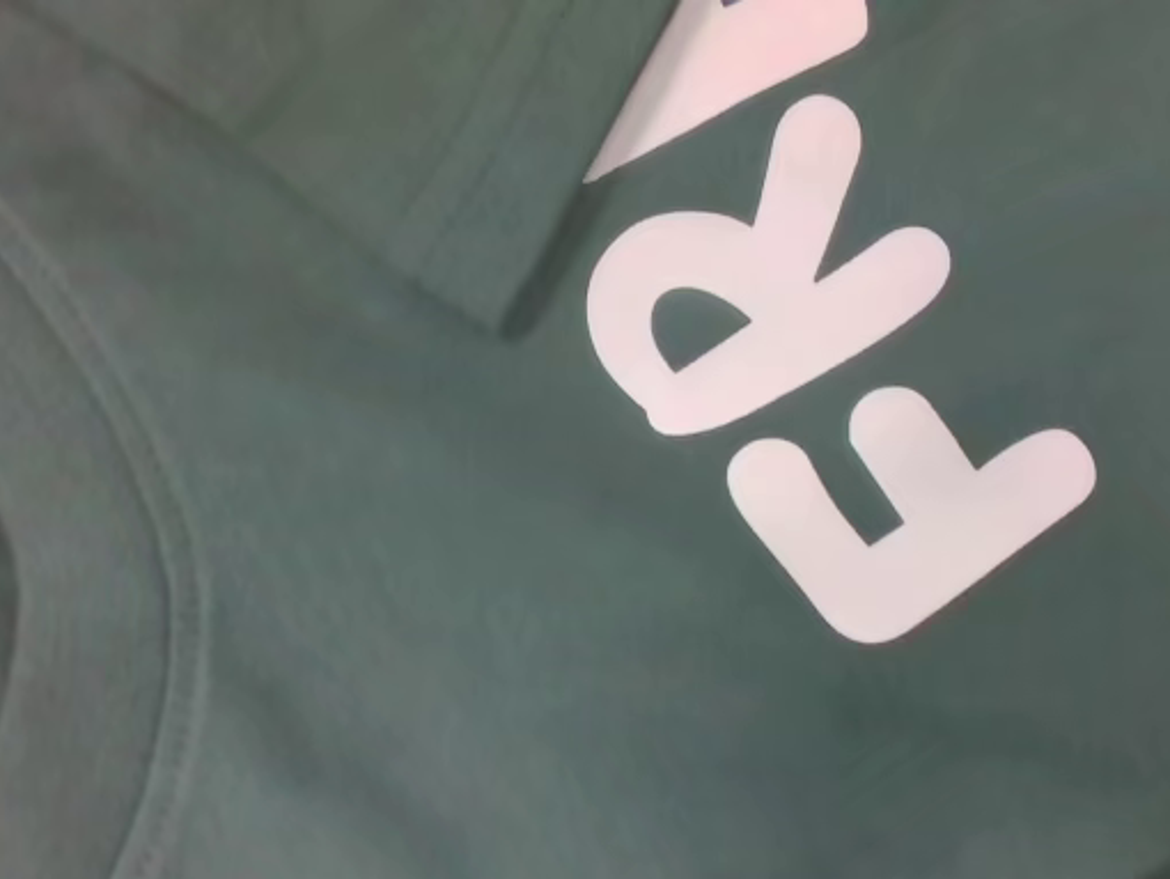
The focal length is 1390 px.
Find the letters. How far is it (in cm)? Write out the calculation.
Position in the image: (905, 455)
Opposite edges: (856, 404), (984, 575)
Apparent size = √((984 − 856)² + (575 − 404)²) = 214 px
Actual size ≈ 3.2 cm
Distance from the camera = focal length × actual size / apparent size = 1390 × 3.2 / 214 = 20.8 cm
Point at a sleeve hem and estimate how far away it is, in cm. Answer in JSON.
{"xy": [510, 173], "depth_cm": 20.7}
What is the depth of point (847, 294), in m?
0.210
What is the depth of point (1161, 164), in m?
0.212
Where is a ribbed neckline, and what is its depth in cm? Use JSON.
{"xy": [120, 643], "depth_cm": 20.1}
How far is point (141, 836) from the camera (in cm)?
20.0
